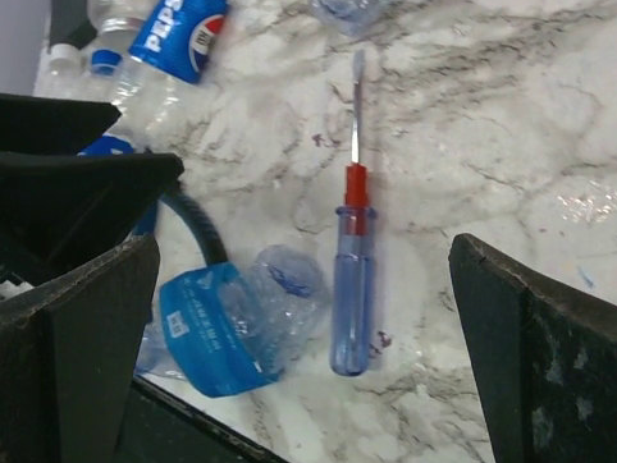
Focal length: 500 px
How far ahead along the tool axis is the crushed blue-label bottle located at (x=173, y=41) from the TCP? No need to be exact.
26 centimetres.
Relative to where the hand is now, is the crushed blue-label bottle located at (x=173, y=41) left or right?
Left.
